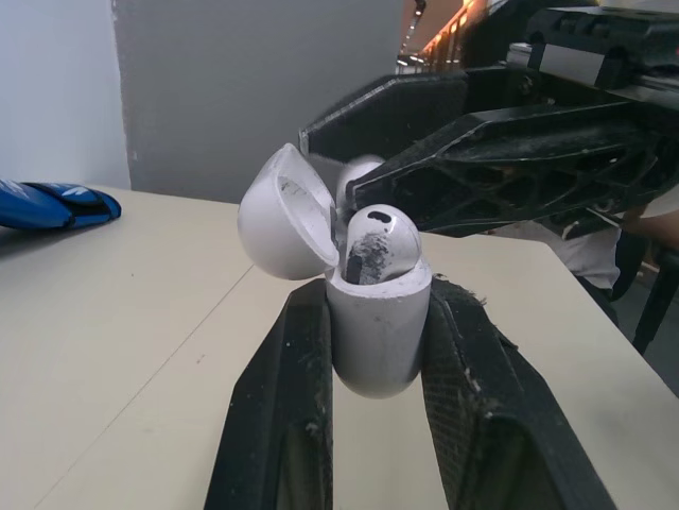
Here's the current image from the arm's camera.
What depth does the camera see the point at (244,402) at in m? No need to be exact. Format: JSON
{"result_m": 0.06}
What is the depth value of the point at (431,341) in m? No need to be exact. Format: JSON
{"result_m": 0.08}
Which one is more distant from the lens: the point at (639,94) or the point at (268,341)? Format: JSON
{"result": "point at (639,94)"}
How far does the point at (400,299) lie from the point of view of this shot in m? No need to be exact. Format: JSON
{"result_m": 0.07}
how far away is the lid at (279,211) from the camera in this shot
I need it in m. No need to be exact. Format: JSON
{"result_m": 0.07}
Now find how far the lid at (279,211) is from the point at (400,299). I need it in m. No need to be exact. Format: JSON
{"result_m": 0.03}
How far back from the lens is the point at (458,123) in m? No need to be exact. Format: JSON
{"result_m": 0.09}
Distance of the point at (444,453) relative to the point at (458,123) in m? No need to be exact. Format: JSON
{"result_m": 0.07}
